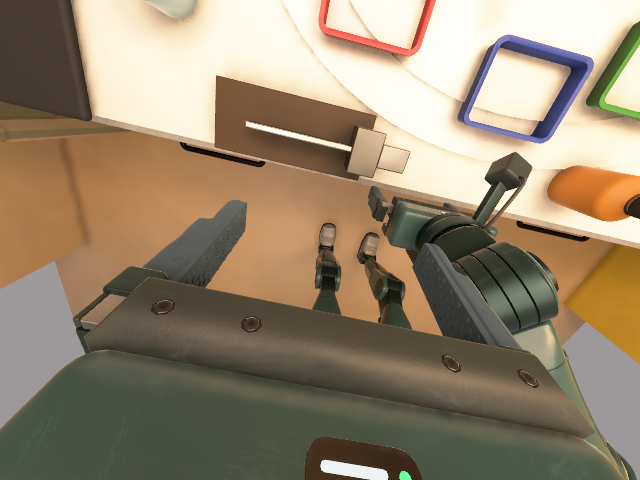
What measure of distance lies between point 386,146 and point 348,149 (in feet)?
0.169

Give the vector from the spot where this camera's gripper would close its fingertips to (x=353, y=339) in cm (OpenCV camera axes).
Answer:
(0.0, 2.7, -9.2)

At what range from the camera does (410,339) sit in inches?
2.53

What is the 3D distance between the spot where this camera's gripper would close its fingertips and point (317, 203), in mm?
1227

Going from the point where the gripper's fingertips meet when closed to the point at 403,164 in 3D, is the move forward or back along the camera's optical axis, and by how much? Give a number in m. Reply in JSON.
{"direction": "forward", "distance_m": 0.188}

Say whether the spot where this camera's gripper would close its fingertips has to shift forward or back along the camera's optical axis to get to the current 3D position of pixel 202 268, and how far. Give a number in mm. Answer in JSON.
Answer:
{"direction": "back", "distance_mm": 54}

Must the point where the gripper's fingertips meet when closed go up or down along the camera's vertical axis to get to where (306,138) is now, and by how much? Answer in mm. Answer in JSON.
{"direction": "up", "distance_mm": 137}

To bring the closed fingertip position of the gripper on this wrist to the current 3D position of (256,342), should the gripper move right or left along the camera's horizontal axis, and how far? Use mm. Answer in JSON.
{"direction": "left", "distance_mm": 23}

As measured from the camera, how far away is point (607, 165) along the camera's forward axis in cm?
40.2

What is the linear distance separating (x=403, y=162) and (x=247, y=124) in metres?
0.221

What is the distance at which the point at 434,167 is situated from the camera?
0.419 meters

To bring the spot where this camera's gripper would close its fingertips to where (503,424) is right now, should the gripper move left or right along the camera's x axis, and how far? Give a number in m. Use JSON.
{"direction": "right", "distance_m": 0.030}

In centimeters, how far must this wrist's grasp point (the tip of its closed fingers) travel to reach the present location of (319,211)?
124.1

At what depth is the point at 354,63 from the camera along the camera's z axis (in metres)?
0.353

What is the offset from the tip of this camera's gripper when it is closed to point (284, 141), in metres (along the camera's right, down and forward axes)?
(-0.065, -0.153, 0.229)

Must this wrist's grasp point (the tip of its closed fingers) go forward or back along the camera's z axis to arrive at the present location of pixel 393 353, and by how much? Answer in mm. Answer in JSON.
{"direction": "back", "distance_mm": 93}

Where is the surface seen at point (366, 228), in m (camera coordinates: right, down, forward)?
(0.272, -0.067, 1.419)

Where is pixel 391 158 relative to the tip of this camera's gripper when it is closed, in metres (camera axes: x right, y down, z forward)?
(0.091, -0.111, 0.185)

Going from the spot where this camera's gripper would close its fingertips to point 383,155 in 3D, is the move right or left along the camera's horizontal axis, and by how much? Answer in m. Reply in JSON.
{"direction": "right", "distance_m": 0.079}
